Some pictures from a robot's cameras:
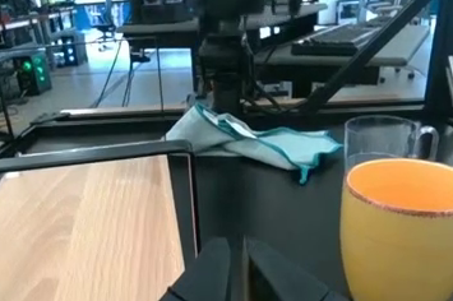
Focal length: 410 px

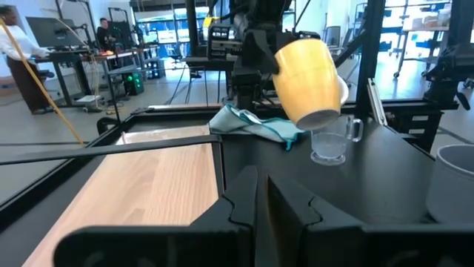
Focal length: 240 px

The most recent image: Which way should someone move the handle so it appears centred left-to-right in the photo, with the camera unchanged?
left

